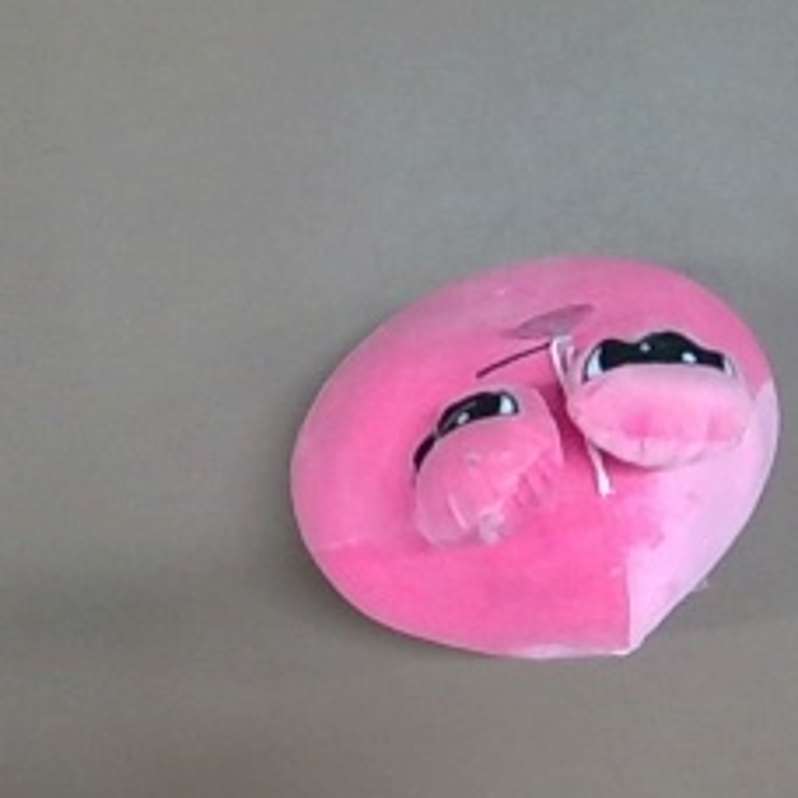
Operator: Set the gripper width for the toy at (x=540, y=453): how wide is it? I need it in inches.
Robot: 6.9 inches
